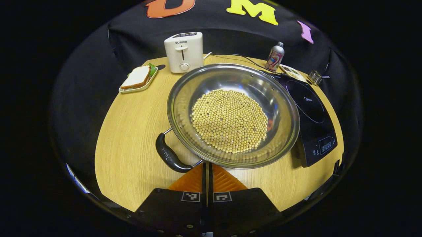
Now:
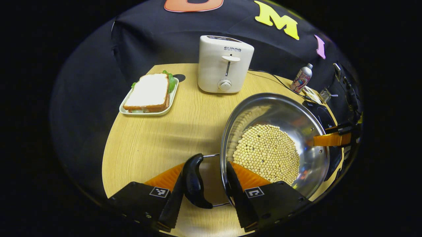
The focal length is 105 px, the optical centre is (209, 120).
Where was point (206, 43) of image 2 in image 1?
[165, 42]
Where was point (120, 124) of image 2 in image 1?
[118, 99]
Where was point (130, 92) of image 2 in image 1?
[126, 79]
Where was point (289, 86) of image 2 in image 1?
[264, 65]
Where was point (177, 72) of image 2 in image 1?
[160, 63]
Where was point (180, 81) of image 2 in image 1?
[160, 68]
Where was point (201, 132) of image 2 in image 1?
[163, 96]
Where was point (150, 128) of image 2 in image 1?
[135, 98]
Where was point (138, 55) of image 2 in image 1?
[133, 54]
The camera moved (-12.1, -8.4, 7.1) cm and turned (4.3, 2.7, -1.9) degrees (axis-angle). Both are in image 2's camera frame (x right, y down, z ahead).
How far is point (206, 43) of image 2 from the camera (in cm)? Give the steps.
Match in image 1: (165, 42)
Lens distortion: too large to triangulate
Depth: about 14.9 cm
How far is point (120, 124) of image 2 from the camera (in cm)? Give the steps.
Match in image 1: (118, 99)
Lens distortion: too large to triangulate
Depth: about 17.5 cm
